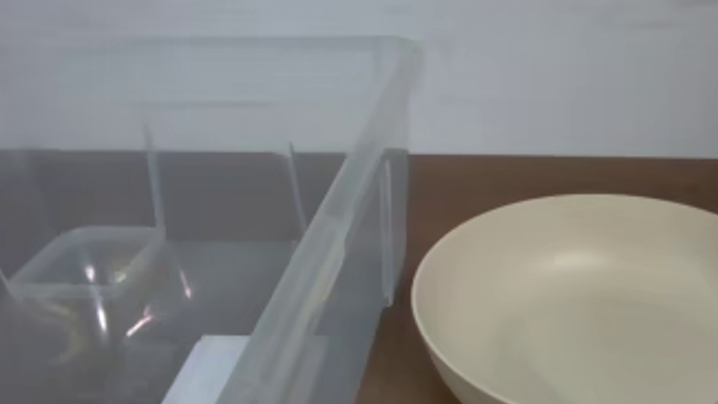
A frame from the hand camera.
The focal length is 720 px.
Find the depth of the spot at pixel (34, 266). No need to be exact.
The spot at pixel (34, 266) sits about 499 mm away.
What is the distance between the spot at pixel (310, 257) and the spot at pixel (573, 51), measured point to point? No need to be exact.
About 411 mm.
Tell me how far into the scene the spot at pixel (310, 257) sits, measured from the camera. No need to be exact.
Somewhere near 228 mm.
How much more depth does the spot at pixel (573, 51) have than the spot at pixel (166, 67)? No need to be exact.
I'd say 80 mm.
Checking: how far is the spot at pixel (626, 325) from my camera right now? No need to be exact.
381 mm or so.
